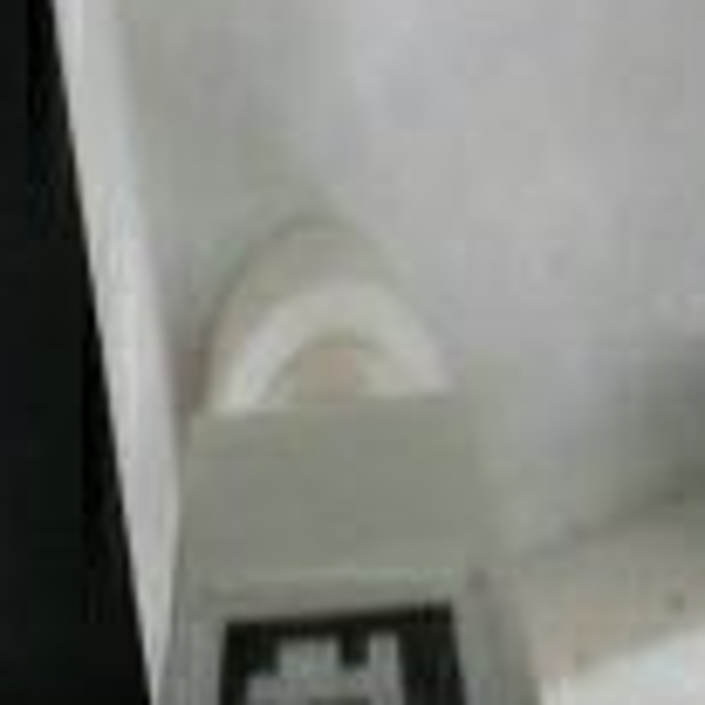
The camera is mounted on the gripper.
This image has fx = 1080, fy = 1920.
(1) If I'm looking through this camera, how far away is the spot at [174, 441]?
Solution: It's about 5.2 in away.
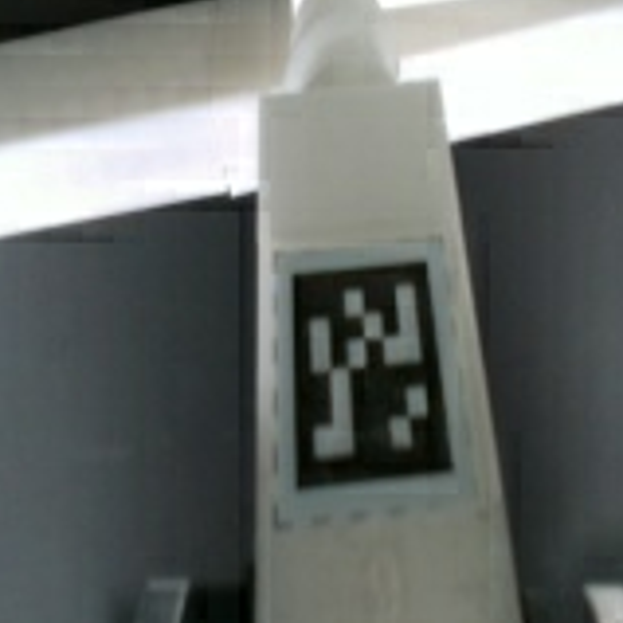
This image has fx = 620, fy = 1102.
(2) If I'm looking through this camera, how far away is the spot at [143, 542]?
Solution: It's about 13.4 in away.
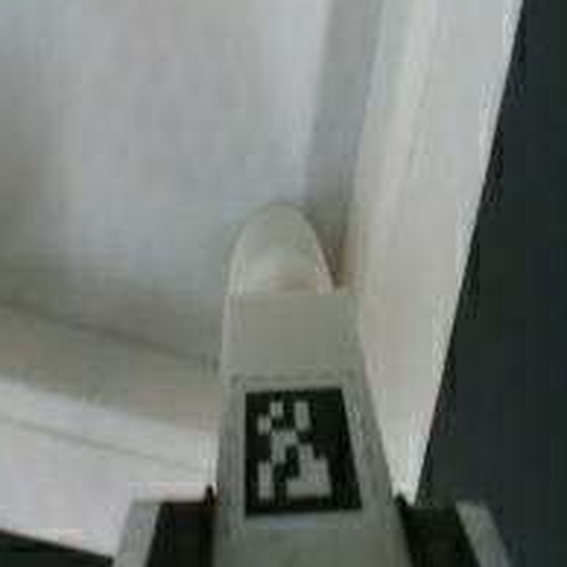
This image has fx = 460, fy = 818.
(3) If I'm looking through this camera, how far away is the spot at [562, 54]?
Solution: It's about 5.8 in away.
